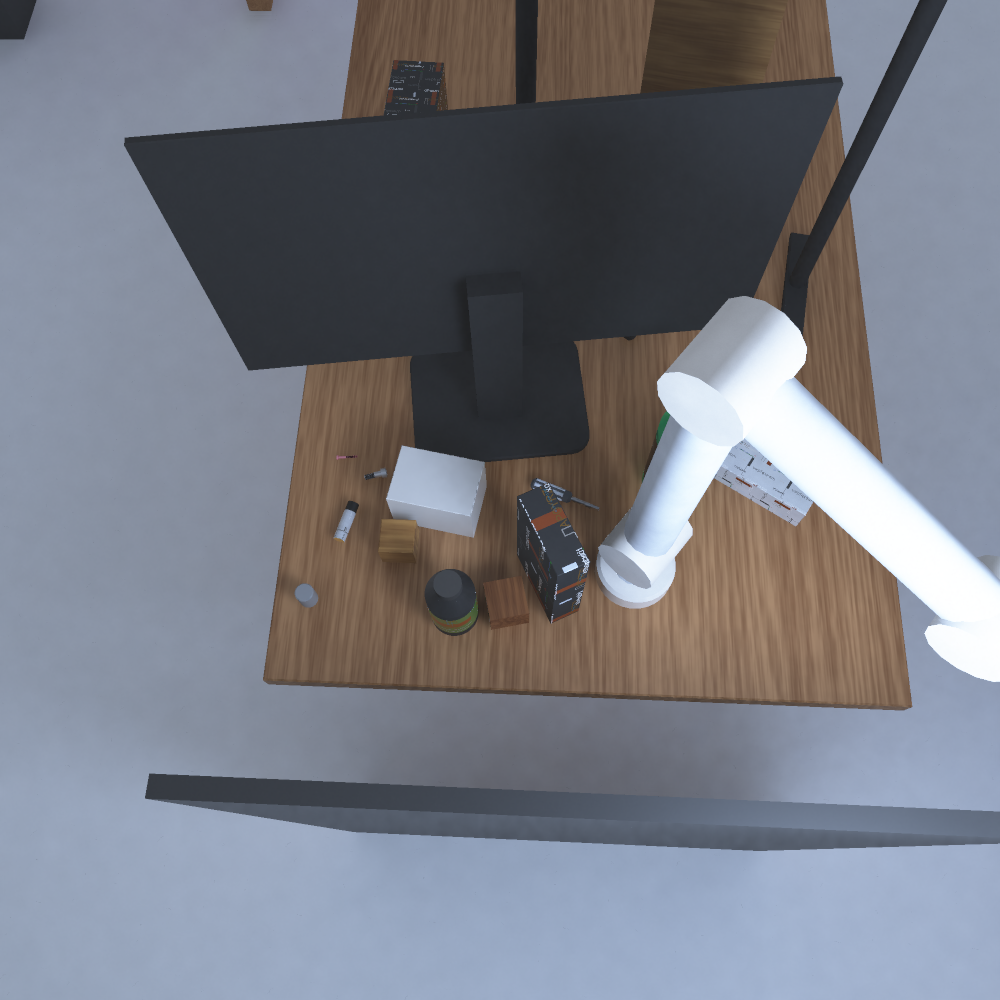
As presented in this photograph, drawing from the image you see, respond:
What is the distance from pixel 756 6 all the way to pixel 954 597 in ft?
1.847

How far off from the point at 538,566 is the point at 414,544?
17.0cm

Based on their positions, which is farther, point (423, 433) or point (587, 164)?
point (423, 433)

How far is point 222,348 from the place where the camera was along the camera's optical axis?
6.877 ft

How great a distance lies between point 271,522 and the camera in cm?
193.4

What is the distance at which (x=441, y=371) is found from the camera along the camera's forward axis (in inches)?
45.99

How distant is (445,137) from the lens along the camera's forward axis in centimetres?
72.7

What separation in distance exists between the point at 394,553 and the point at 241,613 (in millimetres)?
925

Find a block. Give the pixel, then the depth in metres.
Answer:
(398, 541), 1.050 metres

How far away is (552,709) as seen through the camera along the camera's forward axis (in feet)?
5.833

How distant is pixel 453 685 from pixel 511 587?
130 mm

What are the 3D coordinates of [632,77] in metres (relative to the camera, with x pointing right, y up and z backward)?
(0.200, 0.636, -1.360)

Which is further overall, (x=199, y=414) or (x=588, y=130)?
(x=199, y=414)

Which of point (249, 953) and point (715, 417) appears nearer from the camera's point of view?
point (715, 417)

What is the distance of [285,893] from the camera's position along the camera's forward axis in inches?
65.50

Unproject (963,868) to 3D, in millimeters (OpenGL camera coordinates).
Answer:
(851, -677, -1658)

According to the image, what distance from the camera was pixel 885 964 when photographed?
1603mm

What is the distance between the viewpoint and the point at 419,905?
165.2 cm

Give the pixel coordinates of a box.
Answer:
(437, 490)
